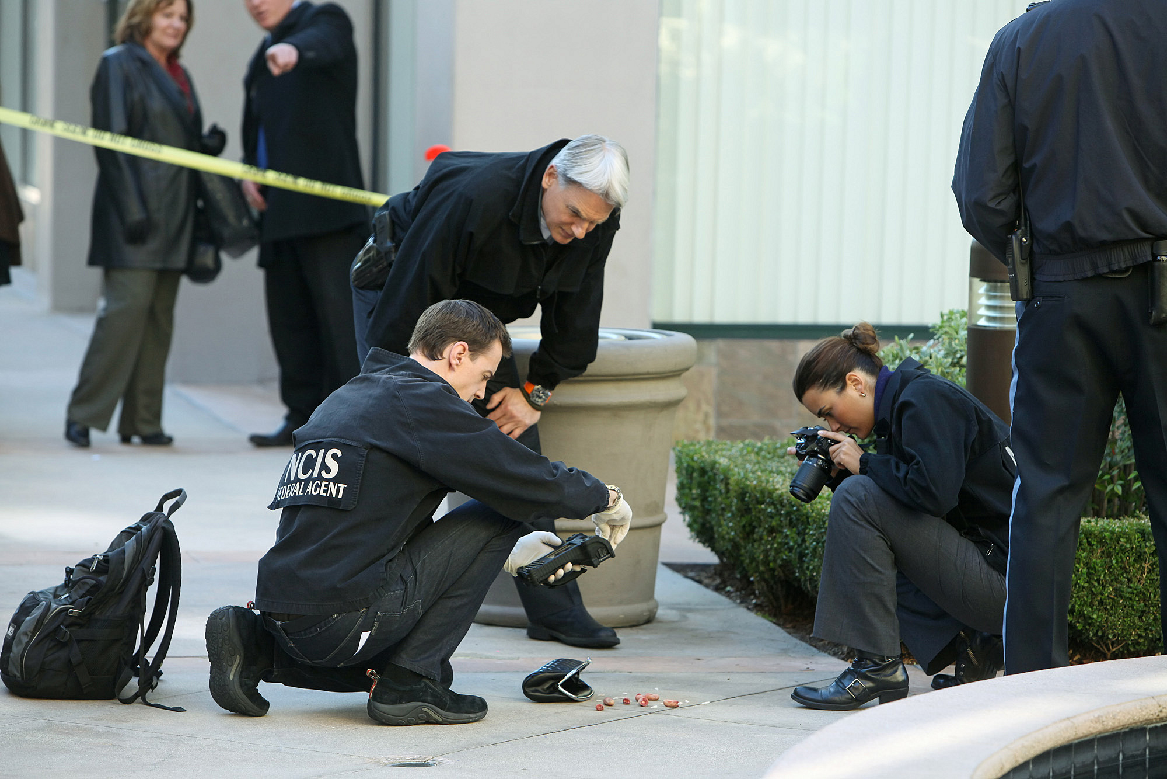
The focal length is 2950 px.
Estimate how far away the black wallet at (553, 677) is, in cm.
768.0
